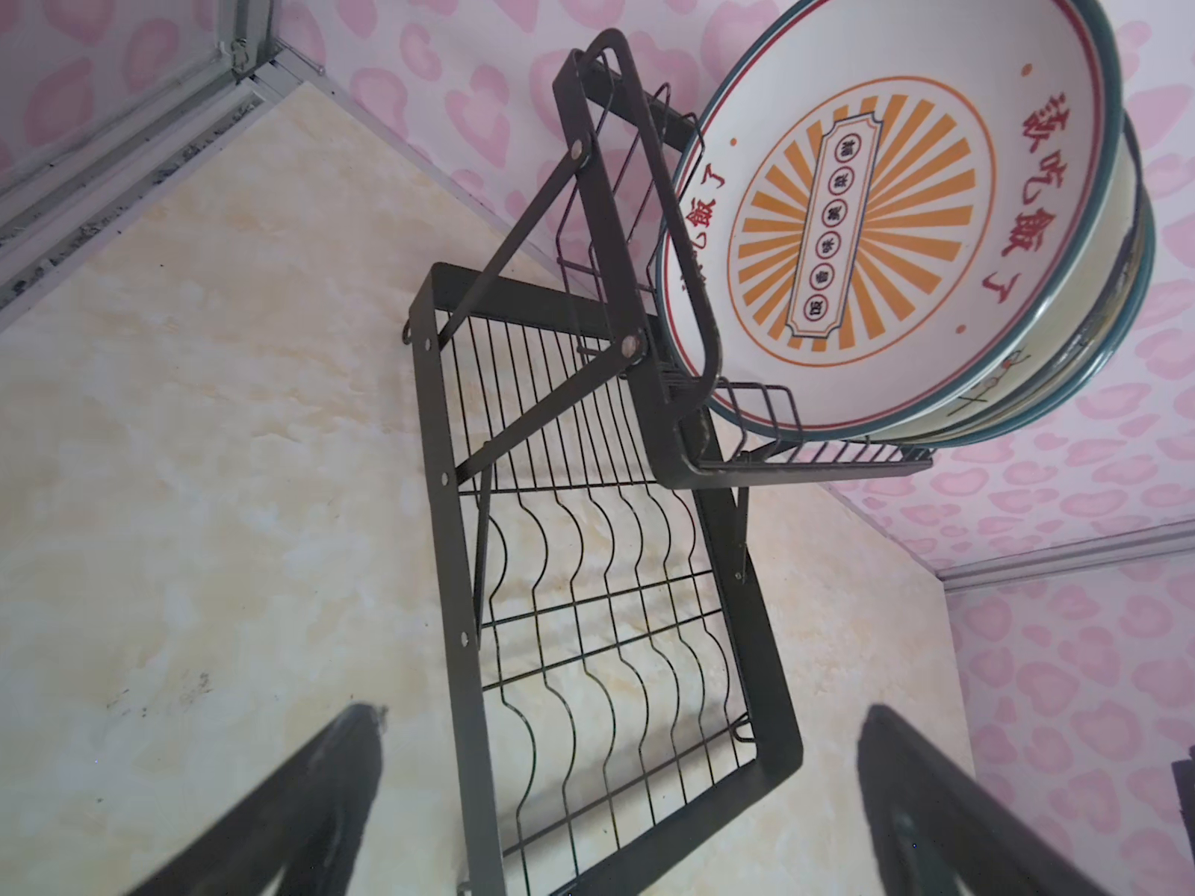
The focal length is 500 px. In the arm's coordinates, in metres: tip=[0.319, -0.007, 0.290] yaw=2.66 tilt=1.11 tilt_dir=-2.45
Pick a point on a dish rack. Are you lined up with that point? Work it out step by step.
Dish rack: pixel (625, 720)
Going straight down, the gripper lands at: (318, 737)
Gap right in the image ≈ 0.221 m
Gap up in the image ≈ 0.012 m
Image right, in the arm's axes = (cos(yaw), sin(yaw)) = (cos(2.66), sin(2.66)) = (-0.886, 0.463)
Image up, in the arm's axes = (-sin(yaw), cos(yaw)) = (-0.463, -0.886)
Move = gap right × image right + gap up × image up = 0.221 × (-0.886, 0.463) + 0.012 × (-0.463, -0.886) = (-0.201, 0.092) m
Goal = tip + move = (0.319, -0.007) + (-0.201, 0.092) = (0.118, 0.085) m
Length of the move = √((-0.201)² + 0.092²) = 0.221 m
Lined up (within 0.02 m)? 0.221 ≥ 0.02, so no
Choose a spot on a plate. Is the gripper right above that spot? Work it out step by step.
Plate: pixel (894, 188)
Going straight down, the gripper lands at: (318, 737)
Gap right in the image ≈ 0.122 m
Gap up in the image ≈ 0.203 m
Image right, in the arm's axes = (cos(yaw), sin(yaw)) = (cos(2.66), sin(2.66)) = (-0.886, 0.463)
Image up, in the arm's axes = (-sin(yaw), cos(yaw)) = (-0.463, -0.886)
Move = gap right × image right + gap up × image up = 0.122 × (-0.886, 0.463) + 0.203 × (-0.463, -0.886) = (-0.202, -0.123) m
Goal = tip + move = (0.319, -0.007) + (-0.202, -0.123) = (0.117, -0.130) m
Length of the move = √((-0.202)² + (-0.123)²) = 0.237 m
Lined up (within 0.02 m)? 0.237 ≥ 0.02, so no
